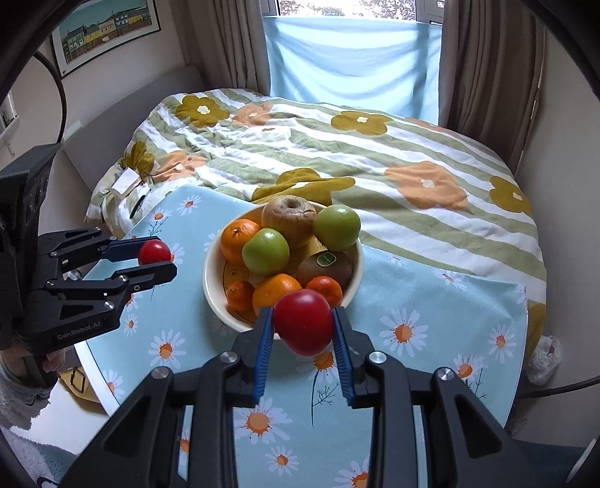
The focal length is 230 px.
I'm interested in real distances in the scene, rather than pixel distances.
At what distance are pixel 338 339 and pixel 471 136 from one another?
141.6 centimetres

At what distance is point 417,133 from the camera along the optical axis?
0.801 m

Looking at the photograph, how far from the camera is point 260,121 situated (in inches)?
39.67

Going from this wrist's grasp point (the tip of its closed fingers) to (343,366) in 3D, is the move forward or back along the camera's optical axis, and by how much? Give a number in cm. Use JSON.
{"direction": "back", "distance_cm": 4.7}

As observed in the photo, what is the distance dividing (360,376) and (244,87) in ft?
5.701

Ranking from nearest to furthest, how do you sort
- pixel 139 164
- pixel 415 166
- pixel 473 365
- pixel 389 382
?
1. pixel 389 382
2. pixel 473 365
3. pixel 415 166
4. pixel 139 164

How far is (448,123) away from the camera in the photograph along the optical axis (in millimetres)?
949

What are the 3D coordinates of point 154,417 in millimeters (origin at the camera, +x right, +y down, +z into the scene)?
(-43, 48, 45)

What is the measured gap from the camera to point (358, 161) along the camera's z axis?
73.2 cm

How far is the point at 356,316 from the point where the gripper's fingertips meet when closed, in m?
0.150

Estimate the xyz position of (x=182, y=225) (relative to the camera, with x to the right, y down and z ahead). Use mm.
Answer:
(-219, -57, 384)

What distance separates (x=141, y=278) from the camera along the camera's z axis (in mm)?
138

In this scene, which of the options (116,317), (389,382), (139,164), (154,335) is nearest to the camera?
(389,382)

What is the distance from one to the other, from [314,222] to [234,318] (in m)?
0.146

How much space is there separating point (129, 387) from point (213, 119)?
1.247 metres

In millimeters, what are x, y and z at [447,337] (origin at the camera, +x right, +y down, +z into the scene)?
(179, 99, 227)

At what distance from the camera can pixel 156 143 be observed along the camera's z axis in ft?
2.906

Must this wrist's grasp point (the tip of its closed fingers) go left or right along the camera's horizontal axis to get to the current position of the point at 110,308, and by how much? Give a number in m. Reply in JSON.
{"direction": "left", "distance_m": 0.115}

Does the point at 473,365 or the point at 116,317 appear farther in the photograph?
the point at 473,365

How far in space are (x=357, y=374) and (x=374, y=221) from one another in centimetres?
54.6

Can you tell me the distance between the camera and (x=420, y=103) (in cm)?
103.1

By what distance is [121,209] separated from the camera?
0.773 meters

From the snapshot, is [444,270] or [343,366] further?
[444,270]

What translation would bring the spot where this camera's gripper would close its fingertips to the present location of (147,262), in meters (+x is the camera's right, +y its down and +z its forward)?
(-0.125, -0.032, 0.027)

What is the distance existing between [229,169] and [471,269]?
0.853 m

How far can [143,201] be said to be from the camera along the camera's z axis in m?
0.751

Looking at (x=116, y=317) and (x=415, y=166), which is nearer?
(x=116, y=317)
